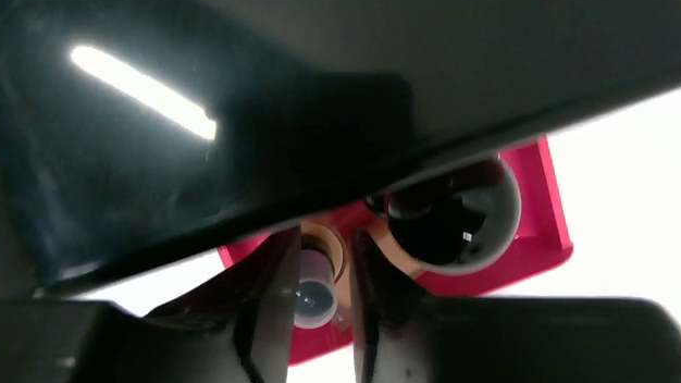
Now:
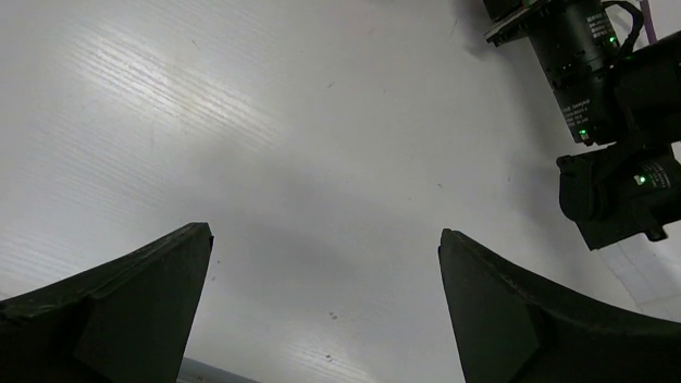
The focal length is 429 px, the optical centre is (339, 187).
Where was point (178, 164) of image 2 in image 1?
out of view
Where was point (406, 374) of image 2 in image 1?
out of view
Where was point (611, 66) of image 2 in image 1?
moved
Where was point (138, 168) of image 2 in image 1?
out of view
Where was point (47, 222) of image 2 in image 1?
out of view
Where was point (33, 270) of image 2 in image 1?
out of view
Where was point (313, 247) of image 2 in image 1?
out of view
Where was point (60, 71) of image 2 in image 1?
out of view
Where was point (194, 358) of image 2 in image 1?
out of view
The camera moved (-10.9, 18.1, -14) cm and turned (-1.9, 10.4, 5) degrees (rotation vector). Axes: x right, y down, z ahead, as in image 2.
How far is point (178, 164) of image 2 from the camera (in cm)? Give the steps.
Same point in image 1: out of view, so can't triangulate
Estimated depth ≈ 35.2 cm
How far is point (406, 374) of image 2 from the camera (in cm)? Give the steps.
Same point in image 1: out of view, so can't triangulate
Estimated depth ≈ 43.0 cm
